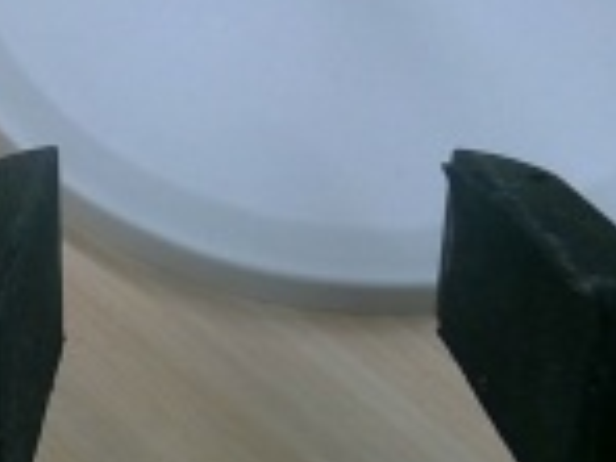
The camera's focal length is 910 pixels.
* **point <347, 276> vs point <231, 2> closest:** Point <347, 276>.
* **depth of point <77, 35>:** 8 inches.
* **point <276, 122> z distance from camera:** 7 inches.
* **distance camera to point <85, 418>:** 7 inches.
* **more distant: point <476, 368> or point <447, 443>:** Point <447, 443>.
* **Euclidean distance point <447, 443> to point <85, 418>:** 3 inches.
